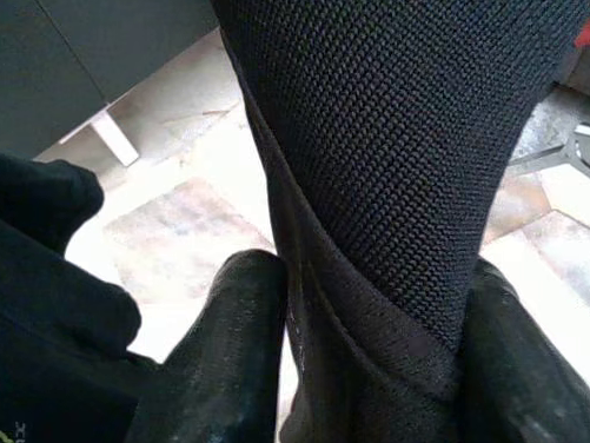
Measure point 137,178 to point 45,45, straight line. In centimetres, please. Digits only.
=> 32.6
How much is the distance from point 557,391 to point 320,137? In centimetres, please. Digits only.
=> 4.3
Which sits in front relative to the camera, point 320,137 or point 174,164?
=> point 320,137
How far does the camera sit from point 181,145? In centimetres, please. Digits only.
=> 97.2
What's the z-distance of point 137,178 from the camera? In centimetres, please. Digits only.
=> 95.1
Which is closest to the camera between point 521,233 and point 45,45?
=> point 45,45
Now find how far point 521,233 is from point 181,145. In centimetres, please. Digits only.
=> 66.4
